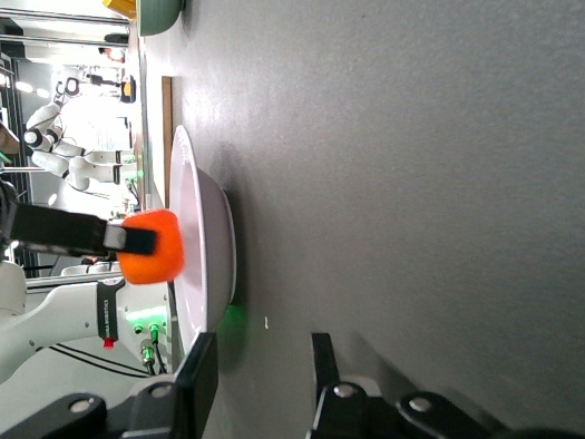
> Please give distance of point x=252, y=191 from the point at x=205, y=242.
About 48 mm.
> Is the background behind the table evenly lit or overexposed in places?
Overexposed in places
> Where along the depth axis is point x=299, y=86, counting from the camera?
About 212 mm.
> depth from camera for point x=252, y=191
About 299 mm.
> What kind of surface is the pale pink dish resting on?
It is resting on a plain grey tabletop.
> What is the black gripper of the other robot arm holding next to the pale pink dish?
An orange object
